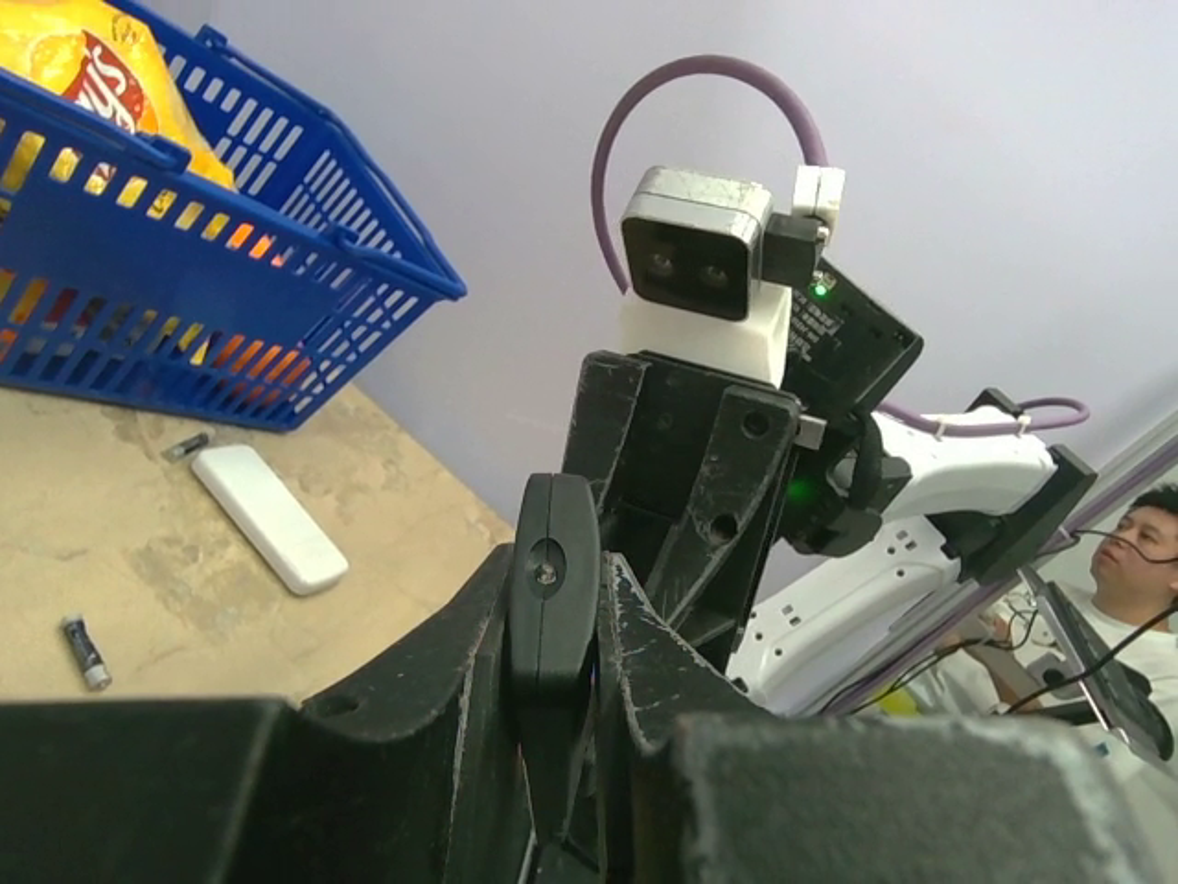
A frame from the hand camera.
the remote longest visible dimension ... 13.5 centimetres
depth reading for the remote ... 52.8 centimetres
